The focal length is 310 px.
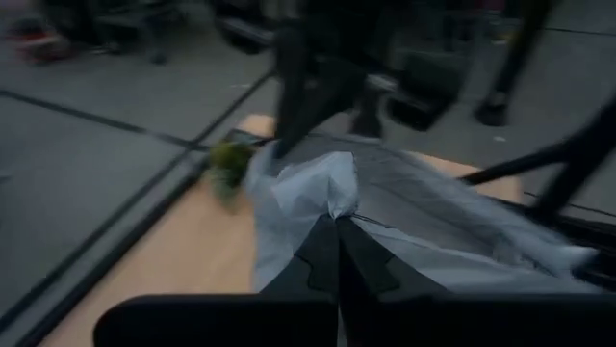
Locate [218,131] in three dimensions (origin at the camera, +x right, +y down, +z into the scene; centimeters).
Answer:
(-72.3, -35.1, 244.0)

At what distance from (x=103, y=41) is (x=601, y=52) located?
536.5cm

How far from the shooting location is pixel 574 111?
2.51 meters

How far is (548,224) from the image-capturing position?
589 millimetres

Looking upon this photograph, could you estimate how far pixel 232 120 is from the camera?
2.54 m

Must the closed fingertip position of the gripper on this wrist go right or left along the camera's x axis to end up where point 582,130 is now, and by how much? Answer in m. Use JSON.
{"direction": "right", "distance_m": 0.413}

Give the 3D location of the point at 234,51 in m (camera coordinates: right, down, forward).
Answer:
(-0.844, -1.386, 3.451)

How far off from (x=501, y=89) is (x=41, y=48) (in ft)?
14.29

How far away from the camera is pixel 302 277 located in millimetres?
64

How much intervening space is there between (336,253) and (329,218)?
28mm

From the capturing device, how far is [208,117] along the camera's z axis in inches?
101.34

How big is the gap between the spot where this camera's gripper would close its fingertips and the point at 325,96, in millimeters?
118

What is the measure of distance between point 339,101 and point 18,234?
2.30 m

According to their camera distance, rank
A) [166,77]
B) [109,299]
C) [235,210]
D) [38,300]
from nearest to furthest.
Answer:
[109,299] → [235,210] → [38,300] → [166,77]

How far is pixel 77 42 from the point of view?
342.9cm

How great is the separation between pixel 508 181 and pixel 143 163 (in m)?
2.19

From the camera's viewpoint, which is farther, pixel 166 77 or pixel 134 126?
pixel 166 77

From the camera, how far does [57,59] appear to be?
335.7 cm

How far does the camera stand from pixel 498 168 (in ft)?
1.92

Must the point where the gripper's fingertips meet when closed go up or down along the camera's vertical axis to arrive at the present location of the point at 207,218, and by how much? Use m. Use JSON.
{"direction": "down", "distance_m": 0.073}

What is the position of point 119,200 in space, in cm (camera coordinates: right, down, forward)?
(-119.1, 14.7, 193.4)

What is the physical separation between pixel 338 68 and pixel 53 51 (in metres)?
4.31

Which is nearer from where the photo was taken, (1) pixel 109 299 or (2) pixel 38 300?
(1) pixel 109 299

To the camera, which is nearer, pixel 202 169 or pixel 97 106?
pixel 202 169

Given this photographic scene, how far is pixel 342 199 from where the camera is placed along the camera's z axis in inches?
4.36

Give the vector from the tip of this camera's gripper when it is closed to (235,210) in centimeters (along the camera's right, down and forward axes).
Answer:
(-17.9, 5.8, 59.2)

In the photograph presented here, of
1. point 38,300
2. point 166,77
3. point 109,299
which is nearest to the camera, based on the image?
point 109,299
